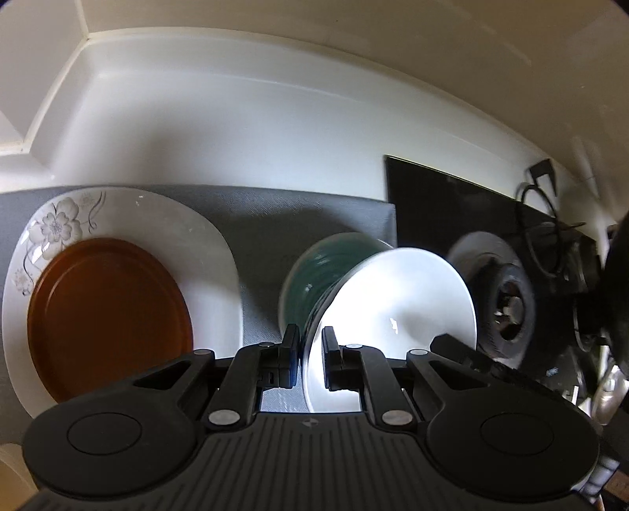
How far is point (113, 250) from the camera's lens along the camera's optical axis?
192 mm

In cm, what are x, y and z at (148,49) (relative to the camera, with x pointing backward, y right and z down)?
(-21.6, -17.4, -22.9)

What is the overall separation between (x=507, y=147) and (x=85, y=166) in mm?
561

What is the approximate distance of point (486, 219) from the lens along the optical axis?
34.8 centimetres

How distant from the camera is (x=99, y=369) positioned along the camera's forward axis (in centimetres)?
18.0

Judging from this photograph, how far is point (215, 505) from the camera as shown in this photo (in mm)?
34

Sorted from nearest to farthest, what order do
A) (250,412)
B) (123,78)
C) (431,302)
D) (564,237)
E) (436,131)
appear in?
(250,412)
(431,302)
(123,78)
(436,131)
(564,237)

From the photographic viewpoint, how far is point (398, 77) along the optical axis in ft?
0.921

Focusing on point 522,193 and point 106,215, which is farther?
point 522,193

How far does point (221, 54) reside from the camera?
24.4cm

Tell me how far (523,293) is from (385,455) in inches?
14.07

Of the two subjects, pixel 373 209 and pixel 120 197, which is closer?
pixel 120 197

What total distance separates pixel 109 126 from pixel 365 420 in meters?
0.326

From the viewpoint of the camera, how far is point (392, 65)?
0.889ft

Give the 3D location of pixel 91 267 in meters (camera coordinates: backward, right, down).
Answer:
(-0.187, -0.175, 0.004)

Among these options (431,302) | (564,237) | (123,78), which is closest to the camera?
(431,302)

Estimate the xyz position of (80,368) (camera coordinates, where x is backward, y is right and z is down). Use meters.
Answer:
(-0.173, -0.188, 0.085)

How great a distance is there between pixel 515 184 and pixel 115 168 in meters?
0.558

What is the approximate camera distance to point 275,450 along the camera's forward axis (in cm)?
4.9

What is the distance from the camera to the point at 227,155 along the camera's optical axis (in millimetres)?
258

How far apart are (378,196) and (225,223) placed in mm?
159

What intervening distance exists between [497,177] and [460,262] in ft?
0.610

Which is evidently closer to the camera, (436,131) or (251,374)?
(251,374)
